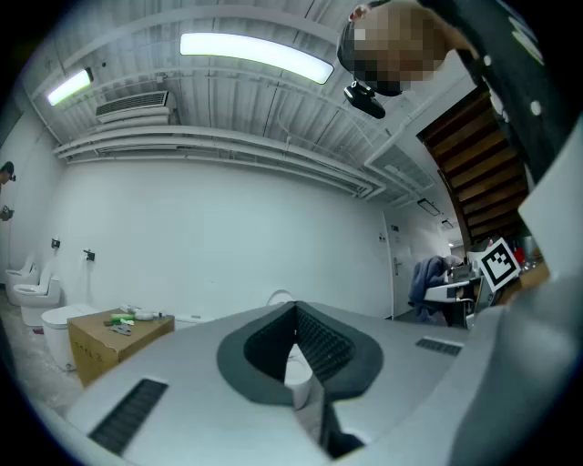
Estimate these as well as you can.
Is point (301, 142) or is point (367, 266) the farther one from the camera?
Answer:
point (367, 266)
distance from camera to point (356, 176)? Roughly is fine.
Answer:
approximately 1.9 metres
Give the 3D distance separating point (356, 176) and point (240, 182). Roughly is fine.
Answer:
approximately 1.7 metres
